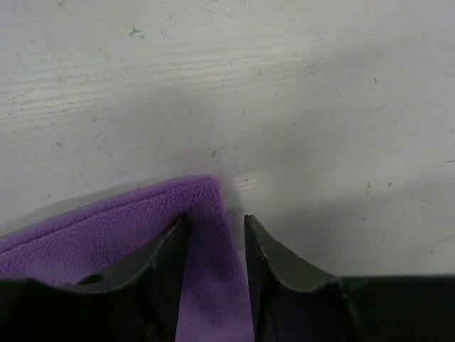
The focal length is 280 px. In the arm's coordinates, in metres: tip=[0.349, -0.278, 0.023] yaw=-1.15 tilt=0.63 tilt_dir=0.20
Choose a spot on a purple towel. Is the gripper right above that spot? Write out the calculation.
Purple towel: at (65, 249)
Spot straight below the gripper: (215, 214)
Error right in the picture ≈ -0.078 m
Error up in the picture ≈ -0.013 m
Picture right, in the arm's axes = (cos(yaw), sin(yaw)) = (cos(-1.15), sin(-1.15)) = (0.408, -0.913)
Picture up, in the arm's axes = (-sin(yaw), cos(yaw)) = (0.913, 0.408)
Move = error right × picture right + error up × picture up = -0.078 × (0.408, -0.913) + (-0.013) × (0.913, 0.408) = (-0.044, 0.066) m
New position = tip + move = (0.349, -0.278) + (-0.044, 0.066) = (0.305, -0.212) m
Distance to move = √((-0.044)² + 0.066²) = 0.079 m
Lined up (within 0.02 m)? 0.079 ≥ 0.02, so no
